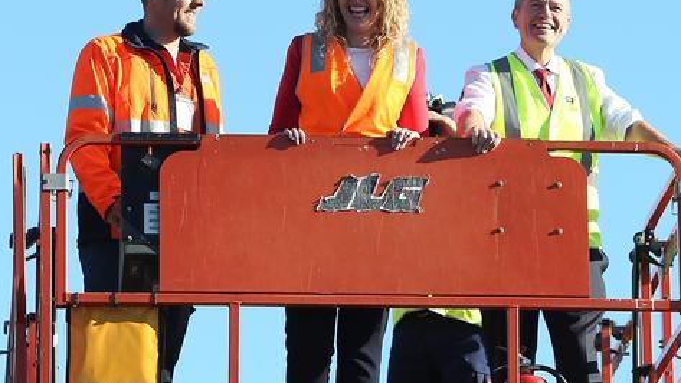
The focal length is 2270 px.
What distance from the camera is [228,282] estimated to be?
1119 centimetres

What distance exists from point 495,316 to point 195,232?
1.76 meters

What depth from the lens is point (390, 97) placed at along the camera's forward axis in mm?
11791

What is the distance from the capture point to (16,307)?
37.1ft

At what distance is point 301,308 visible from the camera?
1140 cm

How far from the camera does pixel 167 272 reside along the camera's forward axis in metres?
11.2

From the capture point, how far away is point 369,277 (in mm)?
11206

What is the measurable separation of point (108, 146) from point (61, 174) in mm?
452

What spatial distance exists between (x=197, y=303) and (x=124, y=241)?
53cm

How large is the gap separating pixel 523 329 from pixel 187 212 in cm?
195

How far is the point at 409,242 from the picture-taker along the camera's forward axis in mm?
11257

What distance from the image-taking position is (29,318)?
37.3ft

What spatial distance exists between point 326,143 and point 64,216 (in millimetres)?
1342

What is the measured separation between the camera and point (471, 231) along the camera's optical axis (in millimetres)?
11285

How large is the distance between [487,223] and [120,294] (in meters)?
1.85

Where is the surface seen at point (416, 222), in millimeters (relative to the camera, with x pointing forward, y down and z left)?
(11272, 154, -380)

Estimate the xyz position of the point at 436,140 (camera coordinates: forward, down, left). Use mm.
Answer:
(11306, -255, -481)

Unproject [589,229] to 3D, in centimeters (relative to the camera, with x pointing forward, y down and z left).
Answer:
(1184, 20, -130)
